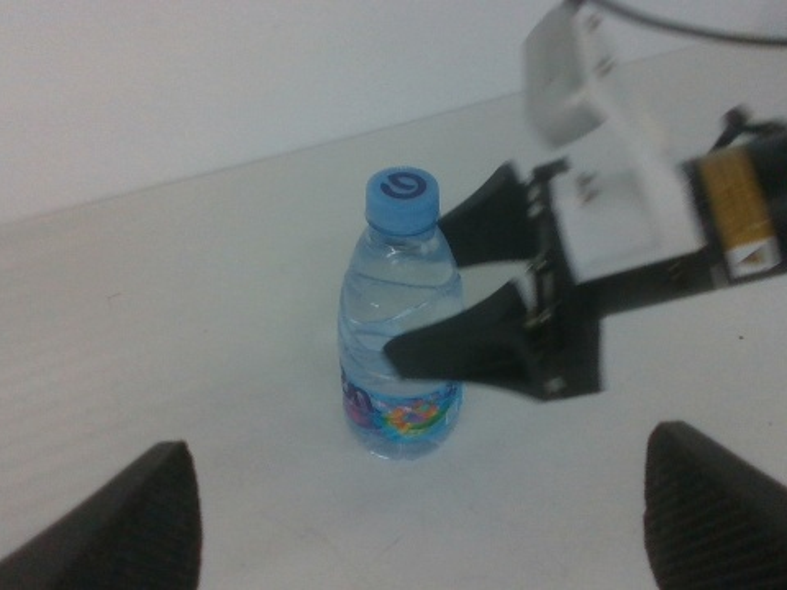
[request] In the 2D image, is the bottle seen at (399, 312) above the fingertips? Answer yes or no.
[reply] yes
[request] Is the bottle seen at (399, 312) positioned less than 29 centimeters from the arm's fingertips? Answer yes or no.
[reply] yes
